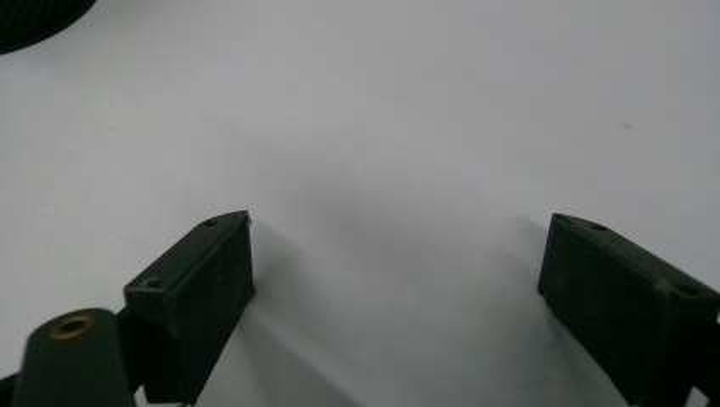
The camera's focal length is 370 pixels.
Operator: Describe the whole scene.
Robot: Two dark gripper fingers reach in from the lower left and lower right over a plain, pale surface, with nothing held between them. The rounded edge of a black object shows in the top left corner. Soft shadows fall on the surface between the fingers.
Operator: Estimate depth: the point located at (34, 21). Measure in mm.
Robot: It's 149 millimeters away.
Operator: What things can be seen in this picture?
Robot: Two dark gripper fingers, part of a black object with a curved edge, and a pale surface with a tiny speck on it.
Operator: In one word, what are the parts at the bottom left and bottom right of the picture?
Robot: Fingers
